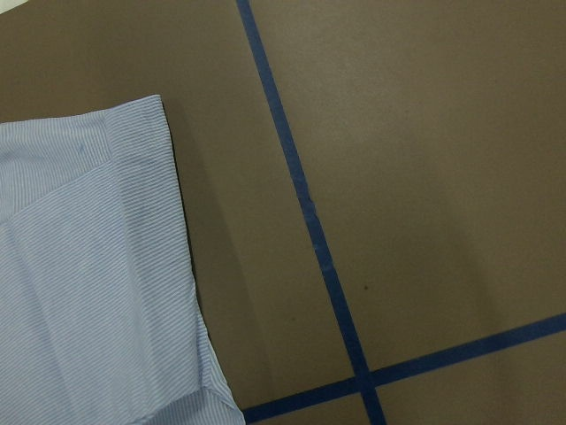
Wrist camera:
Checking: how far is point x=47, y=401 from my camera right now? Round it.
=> 29 centimeters.
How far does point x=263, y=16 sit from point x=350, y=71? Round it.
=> 9 centimeters.
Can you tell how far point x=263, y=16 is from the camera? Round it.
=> 34 centimeters.
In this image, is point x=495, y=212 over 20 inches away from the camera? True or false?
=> False.
